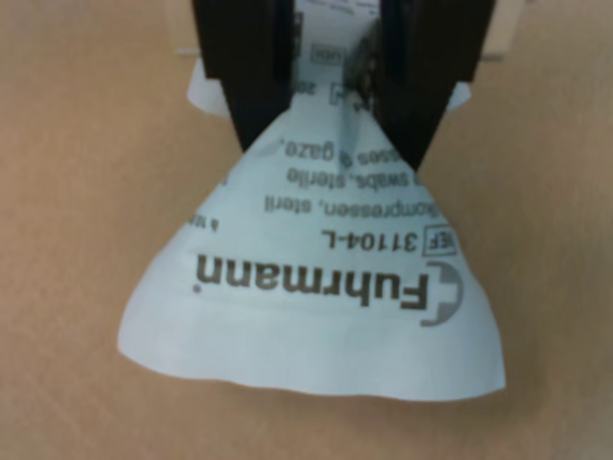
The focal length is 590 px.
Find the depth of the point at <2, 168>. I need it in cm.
14.6 centimeters.
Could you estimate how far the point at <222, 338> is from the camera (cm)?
9.5 centimeters.
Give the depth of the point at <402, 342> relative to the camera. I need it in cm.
9.5 centimeters.
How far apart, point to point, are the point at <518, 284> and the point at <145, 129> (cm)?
9.8 centimeters.
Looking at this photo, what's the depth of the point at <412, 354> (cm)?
9.5 centimeters.
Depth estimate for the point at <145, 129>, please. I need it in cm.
15.0 centimeters.
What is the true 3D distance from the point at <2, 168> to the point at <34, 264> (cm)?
2.8 centimeters.
